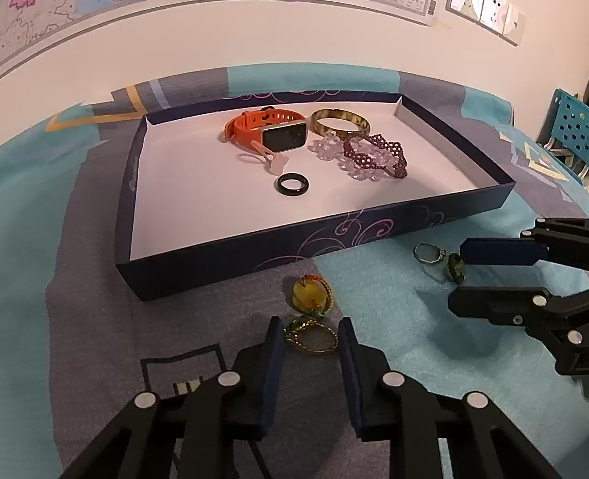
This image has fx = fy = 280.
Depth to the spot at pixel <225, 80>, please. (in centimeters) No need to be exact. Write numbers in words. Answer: Twenty-nine centimetres
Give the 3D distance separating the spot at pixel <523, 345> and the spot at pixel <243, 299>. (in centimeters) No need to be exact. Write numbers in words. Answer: Seventeen centimetres
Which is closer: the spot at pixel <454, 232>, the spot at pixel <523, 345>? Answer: The spot at pixel <523, 345>
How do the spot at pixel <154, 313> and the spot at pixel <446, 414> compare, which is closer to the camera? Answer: The spot at pixel <446, 414>
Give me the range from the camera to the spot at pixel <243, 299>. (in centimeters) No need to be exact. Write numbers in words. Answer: Fourteen centimetres
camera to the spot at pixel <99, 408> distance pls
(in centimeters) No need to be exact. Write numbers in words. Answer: Nine centimetres
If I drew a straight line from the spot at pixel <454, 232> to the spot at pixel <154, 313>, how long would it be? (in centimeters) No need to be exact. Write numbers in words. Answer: Twenty centimetres
